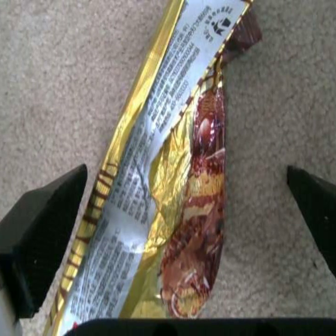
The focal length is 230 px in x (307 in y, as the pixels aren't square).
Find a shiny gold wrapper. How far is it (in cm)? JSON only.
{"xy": [161, 187], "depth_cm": 11.7}
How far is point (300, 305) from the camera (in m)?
0.124
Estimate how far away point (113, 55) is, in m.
0.143
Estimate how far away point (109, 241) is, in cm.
11.9
